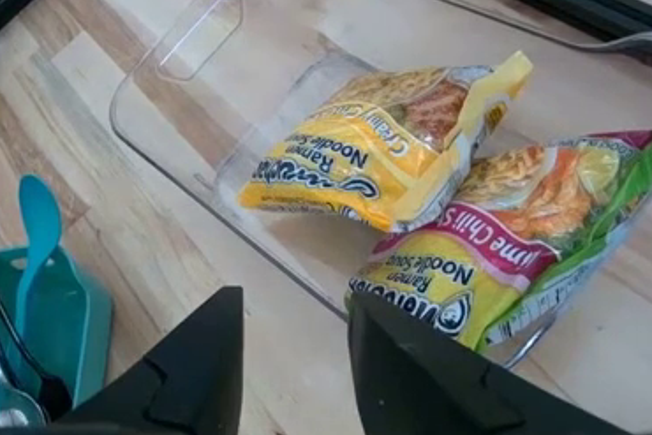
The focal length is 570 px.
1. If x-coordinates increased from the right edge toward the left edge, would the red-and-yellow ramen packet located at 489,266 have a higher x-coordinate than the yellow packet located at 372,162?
no
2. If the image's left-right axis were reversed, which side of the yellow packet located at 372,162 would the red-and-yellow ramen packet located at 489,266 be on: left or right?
left
